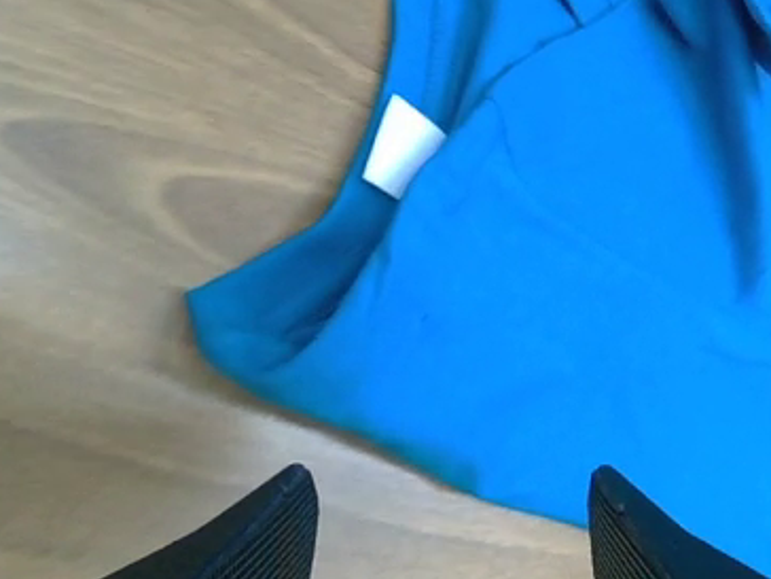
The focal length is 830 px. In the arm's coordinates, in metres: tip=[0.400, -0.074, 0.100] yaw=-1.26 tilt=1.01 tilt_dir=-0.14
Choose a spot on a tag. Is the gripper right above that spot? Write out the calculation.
Tag: at (407, 138)
Going straight down, the gripper lands at: (277, 450)
Gap right in the picture ≈ 0.034 m
Gap up in the picture ≈ 0.084 m
Picture right, in the arm's axes = (cos(yaw), sin(yaw)) = (cos(-1.26), sin(-1.26)) = (0.306, -0.952)
Picture up, in the arm's axes = (-sin(yaw), cos(yaw)) = (0.952, 0.306)
Move = gap right × picture right + gap up × picture up = 0.034 × (0.306, -0.952) + 0.084 × (0.952, 0.306) = (0.090, -0.007) m
Target = tip + move = (0.400, -0.074) + (0.090, -0.007) = (0.490, -0.081) m
Distance to move = √(0.090² + (-0.007)²) = 0.090 m
Lined up (within 0.02 m)? 0.090 ≥ 0.02, so no
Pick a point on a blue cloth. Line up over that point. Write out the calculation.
Blue cloth: at (752, 238)
Going straight down, the gripper lands at: (277, 450)
Gap right in the picture ≈ 0.178 m
Gap up in the picture ≈ 0.070 m
Picture right, in the arm's axes = (cos(yaw), sin(yaw)) = (cos(-1.26), sin(-1.26)) = (0.306, -0.952)
Picture up, in the arm's axes = (-sin(yaw), cos(yaw)) = (0.952, 0.306)
Move = gap right × picture right + gap up × picture up = 0.178 × (0.306, -0.952) + 0.070 × (0.952, 0.306) = (0.121, -0.148) m
Target = tip + move = (0.400, -0.074) + (0.121, -0.148) = (0.521, -0.222) m
Distance to move = √(0.121² + (-0.148)²) = 0.191 m
Lined up before moving (within 0.02 m)? 0.191 ≥ 0.02, so no
